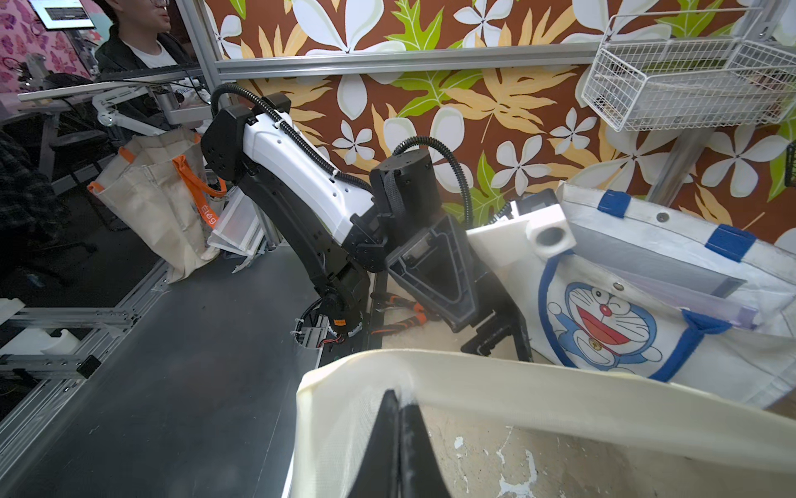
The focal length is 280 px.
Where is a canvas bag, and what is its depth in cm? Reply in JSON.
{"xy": [150, 185], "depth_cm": 60.4}
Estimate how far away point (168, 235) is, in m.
0.651
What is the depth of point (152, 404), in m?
0.472
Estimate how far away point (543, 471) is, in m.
0.382
